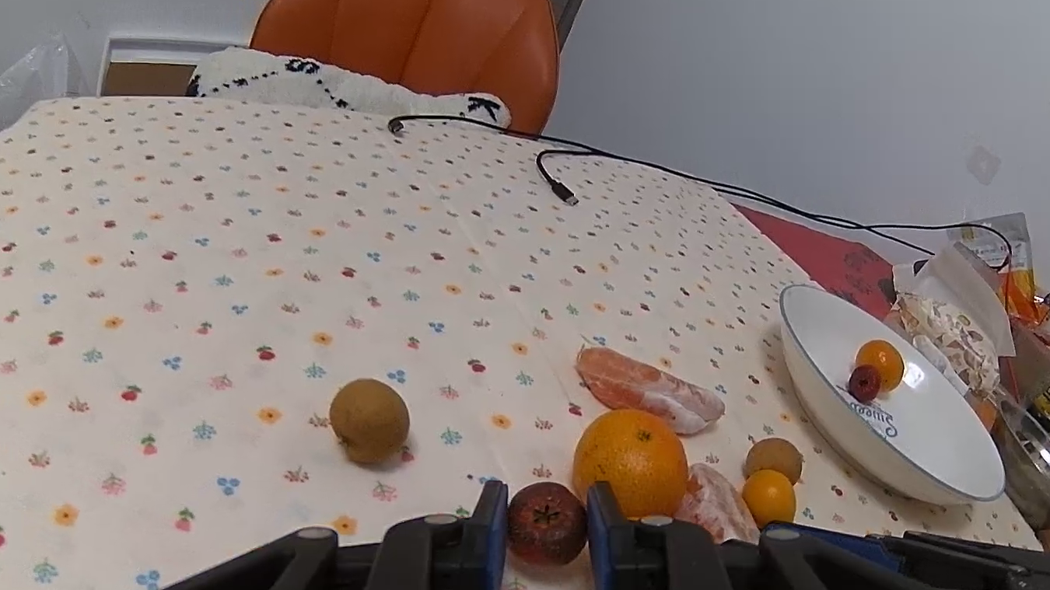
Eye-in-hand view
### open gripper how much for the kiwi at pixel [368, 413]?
2.4 cm

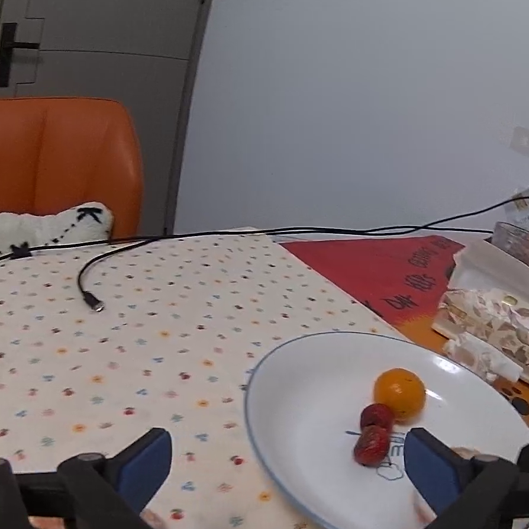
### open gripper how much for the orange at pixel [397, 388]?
4.0 cm

